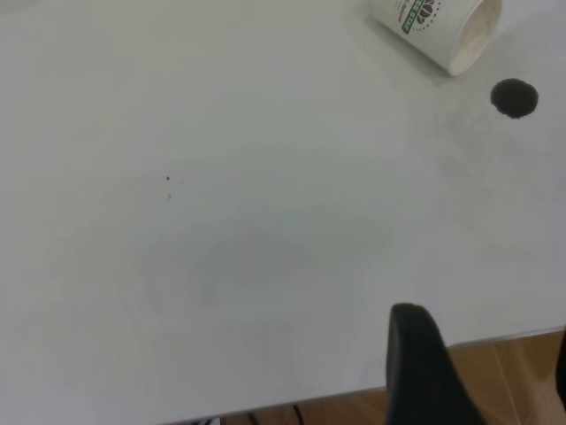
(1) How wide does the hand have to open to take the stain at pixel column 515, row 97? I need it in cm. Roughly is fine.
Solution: That'd be about 5 centimeters.
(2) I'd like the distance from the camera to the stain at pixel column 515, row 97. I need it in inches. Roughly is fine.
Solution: 23 inches from the camera.
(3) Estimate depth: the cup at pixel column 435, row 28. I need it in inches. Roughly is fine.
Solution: The camera is 22 inches from the cup at pixel column 435, row 28.
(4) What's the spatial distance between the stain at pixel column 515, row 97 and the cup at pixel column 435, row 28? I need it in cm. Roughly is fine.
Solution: Straight line: 12 centimeters.
